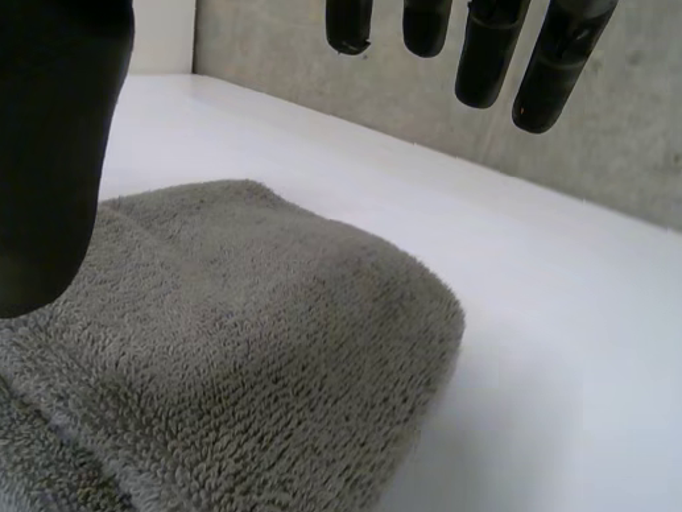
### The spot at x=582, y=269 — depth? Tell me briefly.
The distance from the camera to the spot at x=582, y=269 is 45.9 cm.

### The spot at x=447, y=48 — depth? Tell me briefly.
The distance from the camera to the spot at x=447, y=48 is 67.7 cm.

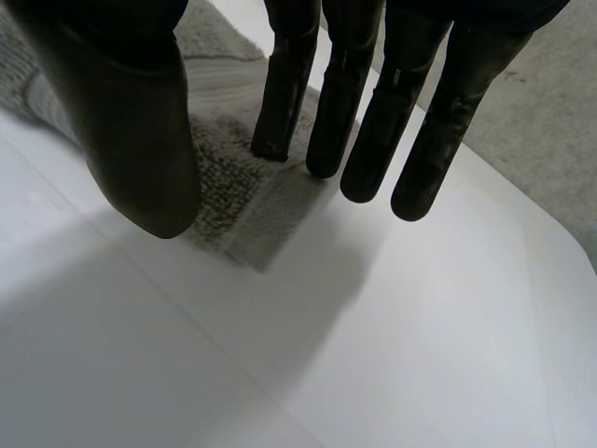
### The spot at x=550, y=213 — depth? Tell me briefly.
The distance from the camera to the spot at x=550, y=213 is 53.7 cm.

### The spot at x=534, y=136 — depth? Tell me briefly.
The distance from the camera to the spot at x=534, y=136 is 51.5 cm.

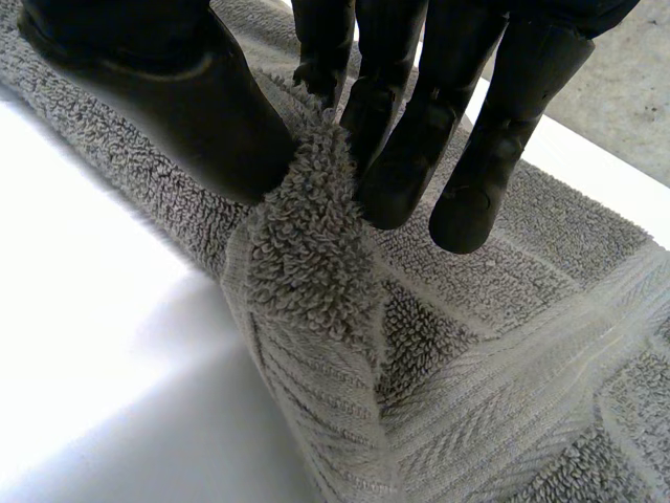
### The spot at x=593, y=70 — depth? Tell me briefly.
The distance from the camera to the spot at x=593, y=70 is 62.8 cm.

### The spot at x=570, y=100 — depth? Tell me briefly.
The distance from the camera to the spot at x=570, y=100 is 65.8 cm.

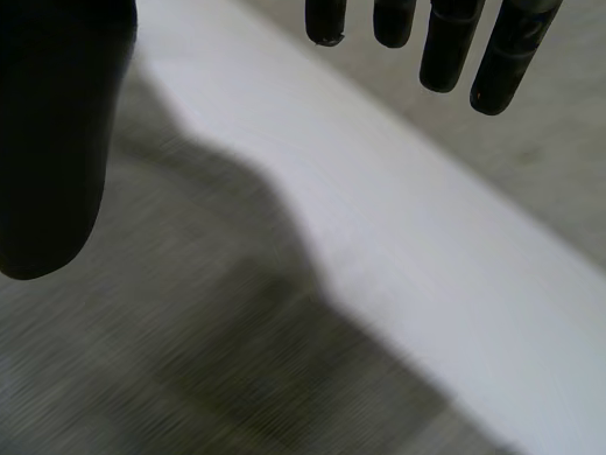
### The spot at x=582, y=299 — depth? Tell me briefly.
The distance from the camera to the spot at x=582, y=299 is 54.2 cm.

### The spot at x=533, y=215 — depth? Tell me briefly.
The distance from the camera to the spot at x=533, y=215 is 66.6 cm.

